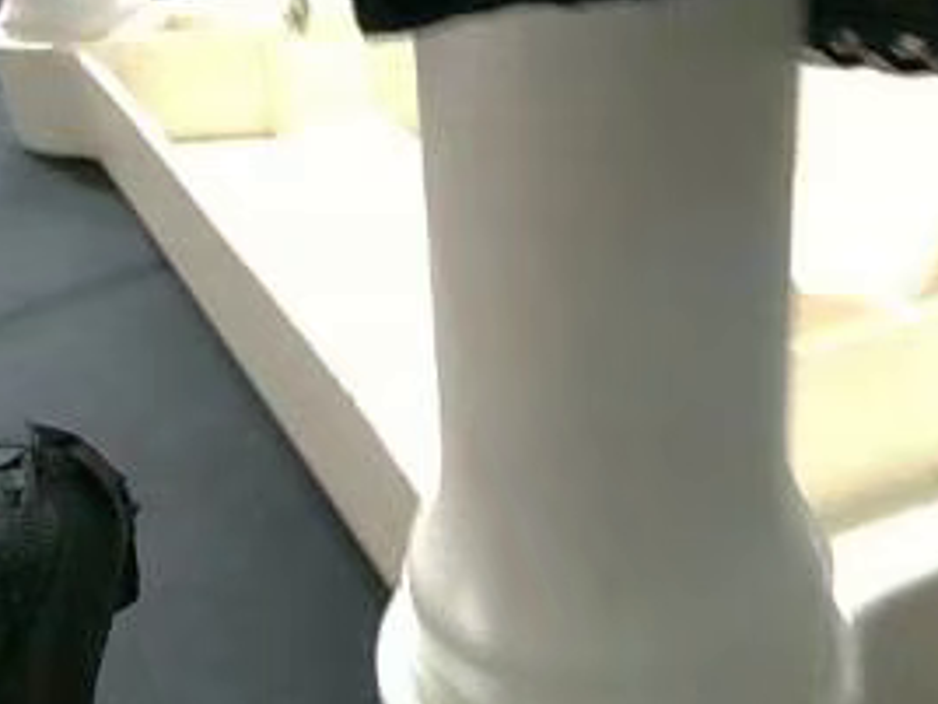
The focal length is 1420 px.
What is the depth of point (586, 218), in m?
0.123
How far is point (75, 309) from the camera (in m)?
0.337
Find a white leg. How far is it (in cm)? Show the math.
Location: (617, 667)
Endpoints: (421, 523), (798, 494)
Size in pixels = sqrt((798 - 421)^2 + (523 - 494)^2) = 378 px
True size ≈ 4.0 cm
Depth = focal length * true size / size in pixels = 1420 * 4.0 / 378 = 15.0 cm
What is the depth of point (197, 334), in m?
0.323
